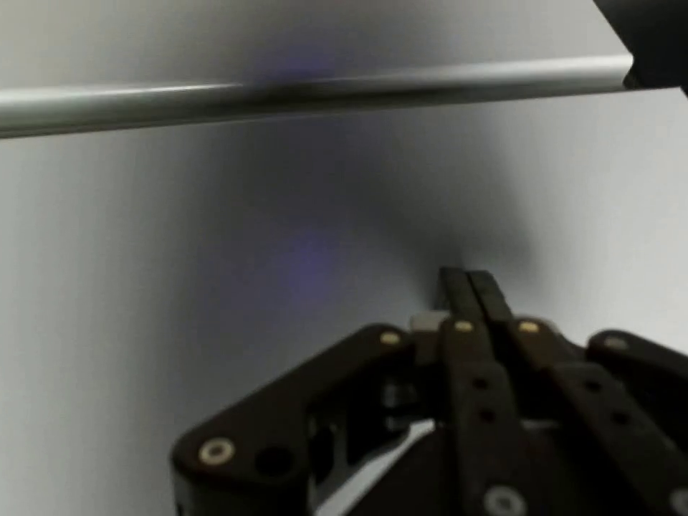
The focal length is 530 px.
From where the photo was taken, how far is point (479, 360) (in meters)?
0.108

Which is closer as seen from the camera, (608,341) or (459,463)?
(459,463)

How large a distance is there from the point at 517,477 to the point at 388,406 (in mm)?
52

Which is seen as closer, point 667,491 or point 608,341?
point 667,491

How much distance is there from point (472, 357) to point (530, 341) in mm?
19

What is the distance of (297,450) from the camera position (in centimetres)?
8.8

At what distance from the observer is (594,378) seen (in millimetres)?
98

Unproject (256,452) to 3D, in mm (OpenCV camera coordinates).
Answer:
(-14, 32, 86)

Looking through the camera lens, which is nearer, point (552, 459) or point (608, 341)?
point (552, 459)

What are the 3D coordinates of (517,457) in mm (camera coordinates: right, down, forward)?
(25, 29, 76)

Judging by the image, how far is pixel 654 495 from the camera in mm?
70

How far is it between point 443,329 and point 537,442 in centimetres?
4.1

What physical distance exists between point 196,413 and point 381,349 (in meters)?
0.078

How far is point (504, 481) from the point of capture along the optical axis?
7.1 centimetres

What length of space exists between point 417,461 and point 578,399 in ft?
0.103

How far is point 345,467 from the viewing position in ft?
0.363

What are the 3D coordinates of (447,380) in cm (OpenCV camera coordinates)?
(2.0, 2.3, 9.9)

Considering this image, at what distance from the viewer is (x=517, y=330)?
126 millimetres

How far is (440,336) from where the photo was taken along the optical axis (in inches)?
4.85

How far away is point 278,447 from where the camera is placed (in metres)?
0.088
